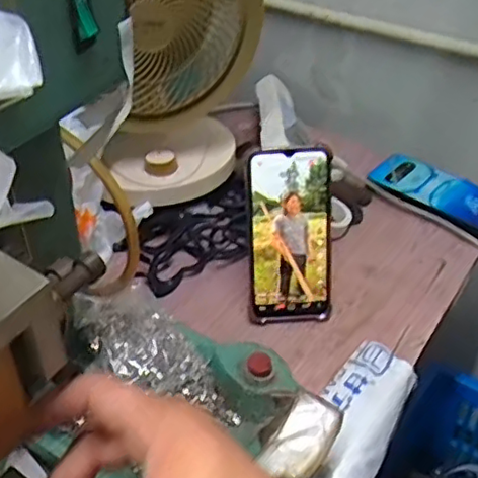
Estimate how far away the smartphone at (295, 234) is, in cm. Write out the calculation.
Edges: (289, 147), (289, 321)
Physical span parallel to the image plane ~ 16.4 cm
Apparent span = 321 - 147 = 174 px
Focal length ~ 630 px
Depth = focal length * physical span / apparent span = 630 * 16.4 / 174 = 59.4 cm
